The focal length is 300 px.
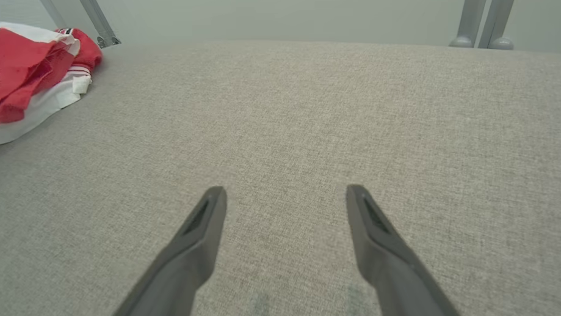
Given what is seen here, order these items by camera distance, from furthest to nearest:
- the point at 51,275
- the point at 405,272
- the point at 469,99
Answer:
1. the point at 469,99
2. the point at 51,275
3. the point at 405,272

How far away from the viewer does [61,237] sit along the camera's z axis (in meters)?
0.210

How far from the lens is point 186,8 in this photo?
784mm

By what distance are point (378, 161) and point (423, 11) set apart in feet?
1.669

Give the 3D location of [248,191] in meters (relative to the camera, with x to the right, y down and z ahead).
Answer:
(-0.022, 0.023, 0.204)

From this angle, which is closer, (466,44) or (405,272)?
(405,272)

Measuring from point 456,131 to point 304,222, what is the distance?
126 millimetres

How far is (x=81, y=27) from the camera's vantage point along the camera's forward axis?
34.48 inches

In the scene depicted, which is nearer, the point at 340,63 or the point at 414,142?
the point at 414,142

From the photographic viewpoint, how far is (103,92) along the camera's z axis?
361 mm

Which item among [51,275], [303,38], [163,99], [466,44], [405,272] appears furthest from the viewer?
[303,38]

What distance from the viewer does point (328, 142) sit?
0.735 ft

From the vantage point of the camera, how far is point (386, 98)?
253mm

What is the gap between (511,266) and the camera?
142mm

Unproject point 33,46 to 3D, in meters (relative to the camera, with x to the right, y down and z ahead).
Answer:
(-0.284, -0.129, 0.336)

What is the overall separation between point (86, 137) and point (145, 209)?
140mm

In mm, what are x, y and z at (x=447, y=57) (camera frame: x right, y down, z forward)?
(164, -98, 299)

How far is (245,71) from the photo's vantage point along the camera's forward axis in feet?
1.098

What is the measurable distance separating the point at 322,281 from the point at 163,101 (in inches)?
9.77

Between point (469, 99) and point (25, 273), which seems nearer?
point (25, 273)

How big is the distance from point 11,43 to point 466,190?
18.48 inches

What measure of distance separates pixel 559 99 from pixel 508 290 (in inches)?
6.71

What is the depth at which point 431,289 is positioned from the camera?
68 millimetres
